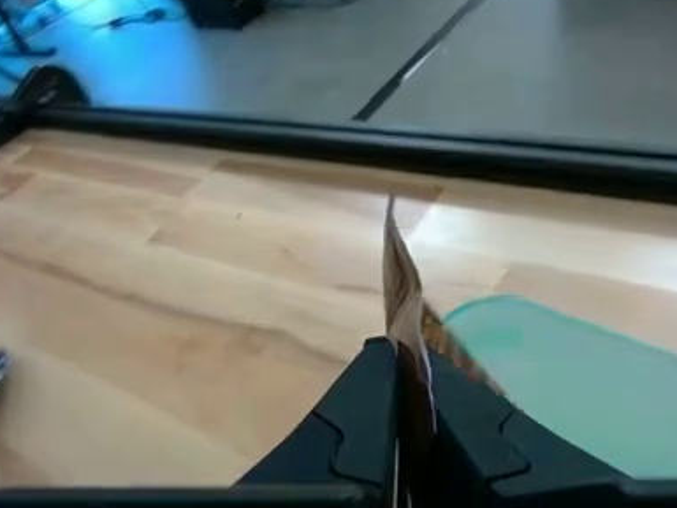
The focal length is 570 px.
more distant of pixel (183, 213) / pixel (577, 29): pixel (577, 29)
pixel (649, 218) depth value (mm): 256
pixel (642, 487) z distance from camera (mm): 34
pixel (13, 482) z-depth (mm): 245
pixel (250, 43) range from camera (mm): 3103
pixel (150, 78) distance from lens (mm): 3132
